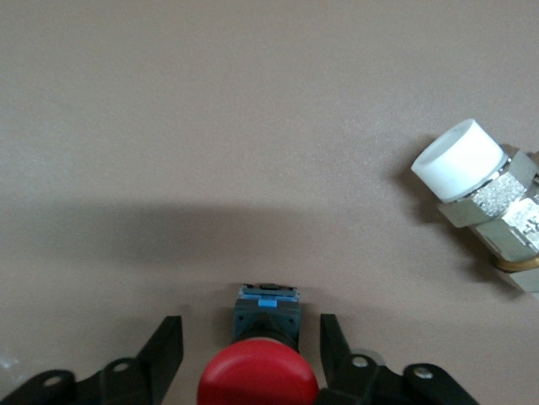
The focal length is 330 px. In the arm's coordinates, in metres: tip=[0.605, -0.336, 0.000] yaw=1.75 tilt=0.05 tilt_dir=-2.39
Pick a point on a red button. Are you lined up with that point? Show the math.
Red button: pixel (257, 371)
Spot straight below the gripper: (253, 321)
Gap right in the image ≈ 0.008 m
Gap up in the image ≈ 0.016 m (as if seen from straight overhead; perspective puts the point's pixel below the landing spot)
Image right, in the arm's axes = (cos(yaw), sin(yaw)) = (cos(1.75), sin(1.75)) = (-0.178, 0.984)
Image up, in the arm's axes = (-sin(yaw), cos(yaw)) = (-0.984, -0.178)
Move = gap right * image right + gap up * image up = 0.008 * (-0.178, 0.984) + 0.016 * (-0.984, -0.178) = (-0.017, 0.005) m
Target = tip + move = (0.605, -0.336) + (-0.017, 0.005) = (0.588, -0.331) m
Length of the move = sqrt((-0.017)^2 + 0.005^2) = 0.018 m
Lined up (within 0.02 m)? 0.018 < 0.02, so yes
